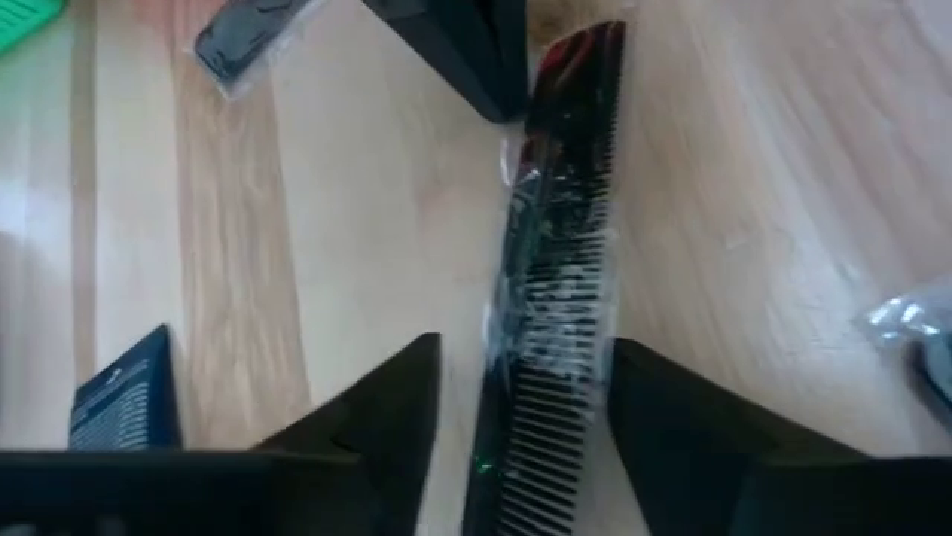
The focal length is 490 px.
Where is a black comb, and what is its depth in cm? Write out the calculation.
Pixel: (551, 314)
Endpoints: (500, 273), (606, 287)
Apparent size = sqrt((606 - 500)**2 + (287 - 273)**2) = 107 px
Real size ~ 2.6 cm
Distance = focal length * real size / apparent size = 490 * 2.6 / 107 = 11.9 cm
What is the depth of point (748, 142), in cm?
10.7
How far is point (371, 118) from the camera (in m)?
0.15
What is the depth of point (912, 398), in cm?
8.8
